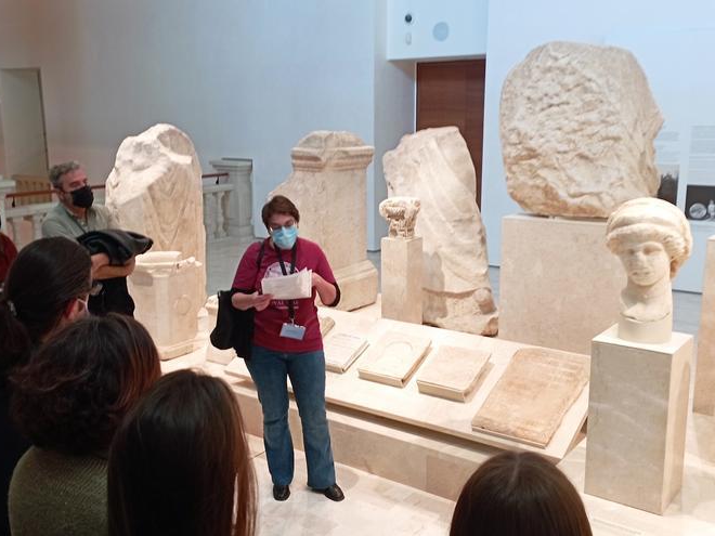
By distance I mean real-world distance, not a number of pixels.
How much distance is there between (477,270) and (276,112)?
5667 mm

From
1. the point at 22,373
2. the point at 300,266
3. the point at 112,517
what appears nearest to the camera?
the point at 112,517

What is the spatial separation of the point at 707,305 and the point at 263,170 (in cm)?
777

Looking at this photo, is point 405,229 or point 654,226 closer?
point 654,226

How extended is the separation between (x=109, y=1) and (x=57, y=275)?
38.3ft

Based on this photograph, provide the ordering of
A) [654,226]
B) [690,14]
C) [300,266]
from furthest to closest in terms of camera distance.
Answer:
1. [690,14]
2. [300,266]
3. [654,226]

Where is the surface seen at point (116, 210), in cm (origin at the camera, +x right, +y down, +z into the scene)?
(-174, -42, 543)

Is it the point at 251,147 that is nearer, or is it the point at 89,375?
the point at 89,375

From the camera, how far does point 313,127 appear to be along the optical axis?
10.5 meters

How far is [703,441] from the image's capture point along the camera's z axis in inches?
163

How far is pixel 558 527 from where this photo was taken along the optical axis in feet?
3.91

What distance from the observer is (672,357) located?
3.14 meters

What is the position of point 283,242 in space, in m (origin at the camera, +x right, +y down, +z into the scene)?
(-0.35, -0.12, 3.58)

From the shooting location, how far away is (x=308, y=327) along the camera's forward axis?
365 cm

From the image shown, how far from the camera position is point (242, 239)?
1137cm

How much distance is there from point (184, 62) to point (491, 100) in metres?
5.19

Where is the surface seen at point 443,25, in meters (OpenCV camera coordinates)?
(1.07, -3.02, 9.41)

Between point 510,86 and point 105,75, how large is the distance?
9517mm

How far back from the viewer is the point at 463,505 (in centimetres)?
124

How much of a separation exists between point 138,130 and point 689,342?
10885mm

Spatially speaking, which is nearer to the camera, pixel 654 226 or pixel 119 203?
pixel 654 226

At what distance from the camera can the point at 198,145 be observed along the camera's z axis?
39.0 ft

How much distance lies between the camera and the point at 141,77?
40.2 feet
